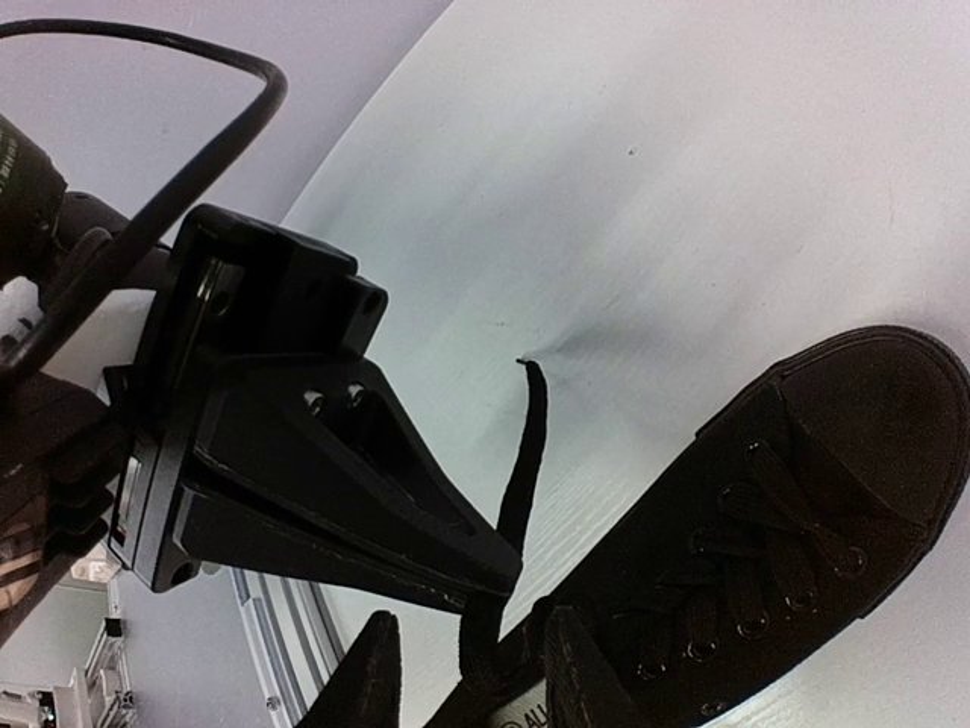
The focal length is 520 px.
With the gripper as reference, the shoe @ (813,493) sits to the right.
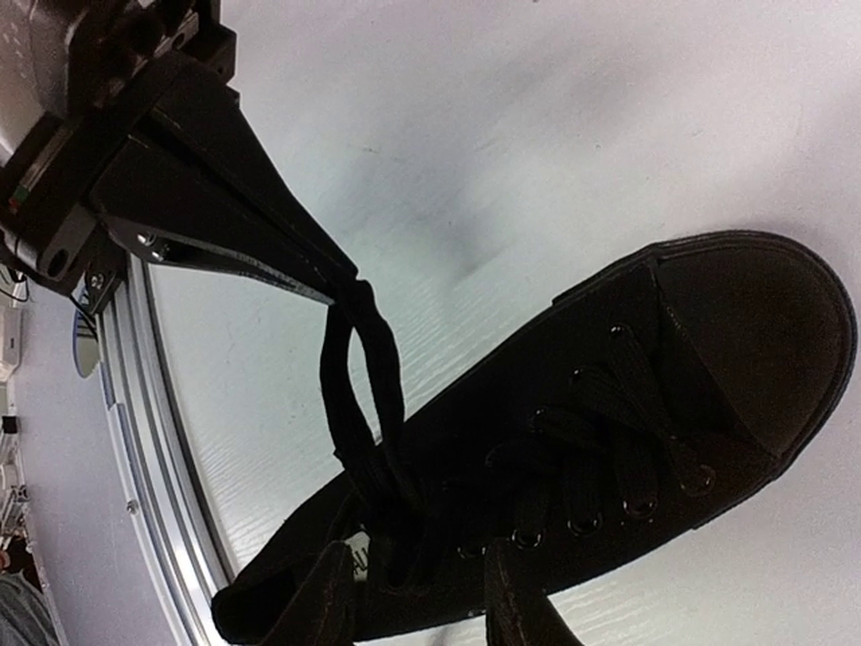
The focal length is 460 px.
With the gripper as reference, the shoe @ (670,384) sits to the right.
